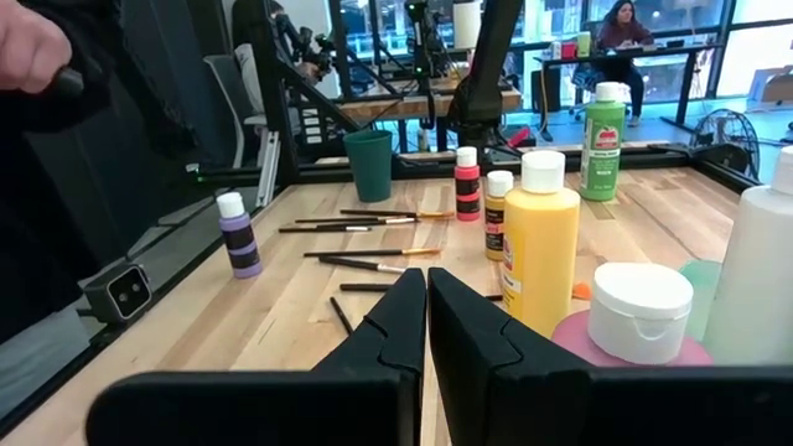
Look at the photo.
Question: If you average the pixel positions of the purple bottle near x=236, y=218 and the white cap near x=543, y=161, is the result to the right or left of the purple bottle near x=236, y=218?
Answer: right

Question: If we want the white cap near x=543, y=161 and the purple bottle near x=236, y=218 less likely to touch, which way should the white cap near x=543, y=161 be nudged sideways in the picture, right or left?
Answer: right

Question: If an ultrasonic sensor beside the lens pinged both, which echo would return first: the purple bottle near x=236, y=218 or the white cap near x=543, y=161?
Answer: the white cap

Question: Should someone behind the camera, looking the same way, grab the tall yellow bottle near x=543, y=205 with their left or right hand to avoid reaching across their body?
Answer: right

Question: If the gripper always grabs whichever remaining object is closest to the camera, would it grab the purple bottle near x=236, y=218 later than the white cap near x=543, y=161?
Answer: yes

